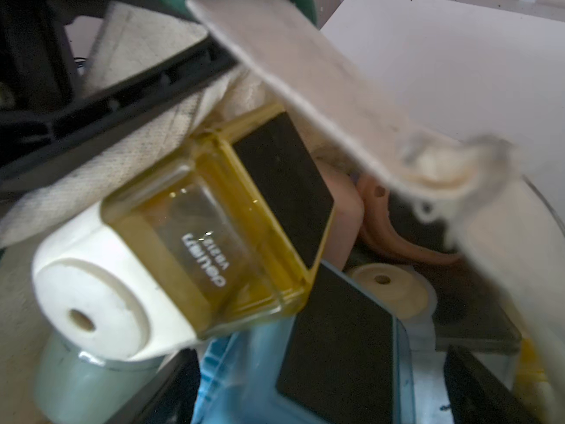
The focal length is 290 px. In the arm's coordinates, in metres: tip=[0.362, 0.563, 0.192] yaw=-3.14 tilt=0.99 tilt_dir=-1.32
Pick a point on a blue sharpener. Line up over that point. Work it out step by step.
Blue sharpener: at (251, 393)
Where the gripper would land: (324, 362)
Error right in the image ≈ -0.012 m
Error up in the image ≈ -0.007 m
Image right, in the arm's axes = (cos(yaw), sin(yaw)) = (cos(-3.14), sin(-3.14)) = (-1.000, -0.002)
Image up, in the arm's axes = (-sin(yaw), cos(yaw)) = (0.002, -1.000)
Move = error right × image right + error up × image up = -0.012 × (-1.000, -0.002) + (-0.007) × (0.002, -1.000) = (0.012, 0.007) m
Target = tip + move = (0.362, 0.563) + (0.012, 0.007) = (0.374, 0.570) m
Distance to move = √(0.012² + 0.007²) = 0.014 m
Lined up already (within 0.02 m)? 0.014 < 0.02, so yes
